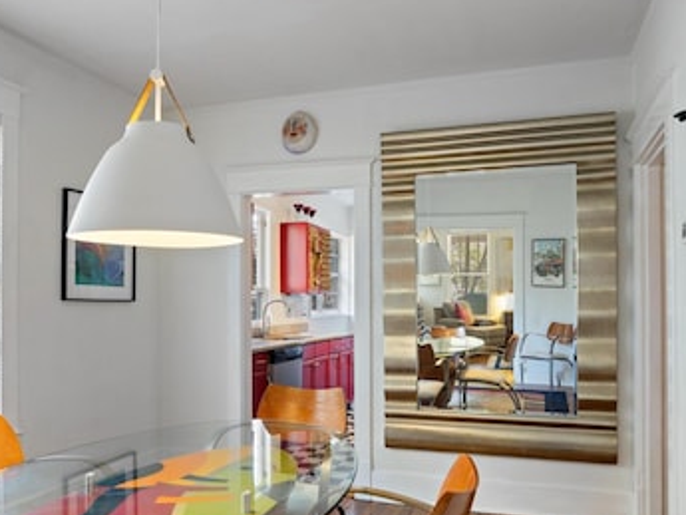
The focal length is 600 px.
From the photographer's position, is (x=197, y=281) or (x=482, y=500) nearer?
(x=482, y=500)

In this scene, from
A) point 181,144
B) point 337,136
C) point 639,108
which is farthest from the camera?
point 337,136

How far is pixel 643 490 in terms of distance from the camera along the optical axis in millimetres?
3261

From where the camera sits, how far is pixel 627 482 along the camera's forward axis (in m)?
3.44

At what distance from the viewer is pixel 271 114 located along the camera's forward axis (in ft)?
14.1

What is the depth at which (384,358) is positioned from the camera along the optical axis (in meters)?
3.94

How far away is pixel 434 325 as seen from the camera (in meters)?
3.91

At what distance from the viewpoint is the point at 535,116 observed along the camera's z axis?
12.4 ft

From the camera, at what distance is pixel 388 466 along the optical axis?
3.90 metres

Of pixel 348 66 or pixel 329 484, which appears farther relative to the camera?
pixel 348 66

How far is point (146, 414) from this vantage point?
13.7ft

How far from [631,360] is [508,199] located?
1203 mm

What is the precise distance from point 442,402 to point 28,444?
2.48 metres

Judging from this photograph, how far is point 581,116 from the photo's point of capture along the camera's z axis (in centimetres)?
366

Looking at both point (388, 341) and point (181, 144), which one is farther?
point (388, 341)

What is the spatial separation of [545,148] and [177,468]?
9.24ft

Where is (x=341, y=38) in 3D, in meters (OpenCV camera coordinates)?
(-0.02, -1.17, 3.31)

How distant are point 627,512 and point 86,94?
412 cm

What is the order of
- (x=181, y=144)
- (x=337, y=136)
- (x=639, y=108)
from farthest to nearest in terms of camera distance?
(x=337, y=136), (x=639, y=108), (x=181, y=144)

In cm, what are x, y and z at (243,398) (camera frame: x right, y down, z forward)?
(-73, 103, 424)

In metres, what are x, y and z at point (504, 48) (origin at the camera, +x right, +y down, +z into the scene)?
(0.90, -1.17, 3.49)

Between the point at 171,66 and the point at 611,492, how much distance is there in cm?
365

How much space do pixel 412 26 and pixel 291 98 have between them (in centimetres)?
128
